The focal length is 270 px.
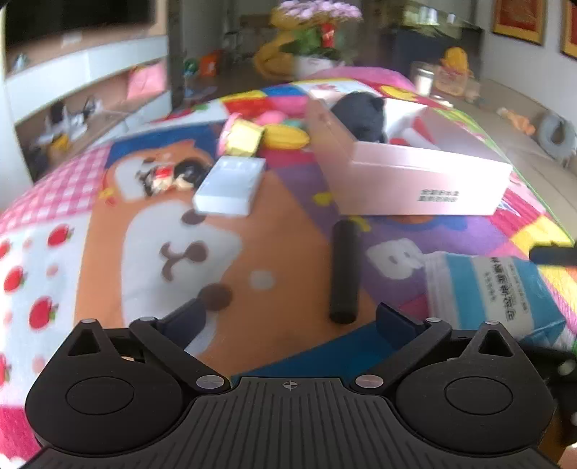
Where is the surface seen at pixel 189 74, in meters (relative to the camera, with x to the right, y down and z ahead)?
(-1.059, -1.729, 2.334)

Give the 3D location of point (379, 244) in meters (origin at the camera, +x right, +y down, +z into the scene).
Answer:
(0.072, 0.004, 0.209)

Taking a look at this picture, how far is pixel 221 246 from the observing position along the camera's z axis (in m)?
0.199

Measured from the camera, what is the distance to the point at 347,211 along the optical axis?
22.6cm

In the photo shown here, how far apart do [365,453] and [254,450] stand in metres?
0.021

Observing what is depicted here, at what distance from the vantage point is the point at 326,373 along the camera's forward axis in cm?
13.3

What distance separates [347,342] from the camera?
0.147 metres

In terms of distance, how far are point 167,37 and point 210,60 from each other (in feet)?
6.722

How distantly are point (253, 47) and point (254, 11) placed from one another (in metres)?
0.857

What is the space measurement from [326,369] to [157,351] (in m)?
0.097

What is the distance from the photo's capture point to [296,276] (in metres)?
0.182

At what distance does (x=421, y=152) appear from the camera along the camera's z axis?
194 mm

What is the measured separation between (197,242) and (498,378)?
20.1cm

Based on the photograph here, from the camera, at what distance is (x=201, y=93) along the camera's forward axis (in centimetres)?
246.9

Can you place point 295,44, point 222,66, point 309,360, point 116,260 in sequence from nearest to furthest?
point 309,360 < point 116,260 < point 295,44 < point 222,66

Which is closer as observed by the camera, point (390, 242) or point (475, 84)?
point (390, 242)

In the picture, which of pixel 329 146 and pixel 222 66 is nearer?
pixel 329 146

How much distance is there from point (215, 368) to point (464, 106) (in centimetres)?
198.4

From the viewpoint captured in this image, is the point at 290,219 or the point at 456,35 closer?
the point at 290,219

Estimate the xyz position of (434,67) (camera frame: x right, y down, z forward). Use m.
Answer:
(1.134, -1.343, 1.585)

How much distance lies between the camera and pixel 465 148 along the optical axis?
27.9cm

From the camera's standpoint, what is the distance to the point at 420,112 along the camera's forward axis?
352 mm

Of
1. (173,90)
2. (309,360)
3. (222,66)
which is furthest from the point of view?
(222,66)
